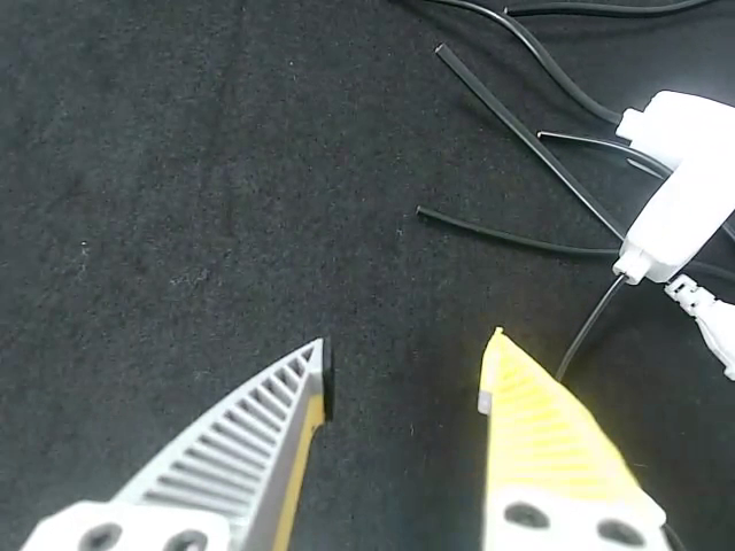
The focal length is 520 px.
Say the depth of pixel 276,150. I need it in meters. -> Roughly 0.214 meters from the viewpoint.
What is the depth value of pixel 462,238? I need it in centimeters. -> About 20.2 centimeters.
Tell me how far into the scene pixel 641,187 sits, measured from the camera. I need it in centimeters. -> It's roughly 21.1 centimeters from the lens.
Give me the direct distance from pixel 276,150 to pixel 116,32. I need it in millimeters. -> 95 millimeters or so.
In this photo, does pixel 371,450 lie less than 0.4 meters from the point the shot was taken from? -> yes
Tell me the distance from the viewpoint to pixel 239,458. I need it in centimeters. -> I'd estimate 8.7 centimeters.
